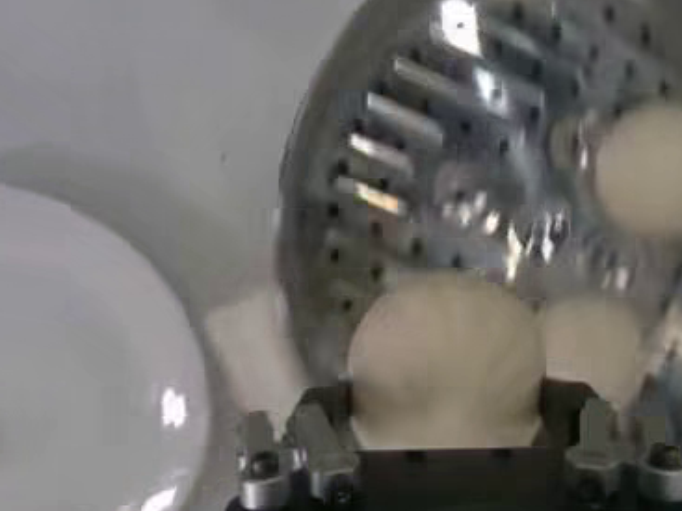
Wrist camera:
Depth difference? point (32, 223) vs. the steamer located at (446, 134). Roughly is fine.
Answer:
about 118 millimeters
Is it the held baozi located at (446, 348) or point (376, 77) that's farther from the camera?
Answer:
point (376, 77)
Work out how far point (612, 461) is from the camera's viewpoint. Roughly is fine.
Answer:
about 150 millimeters
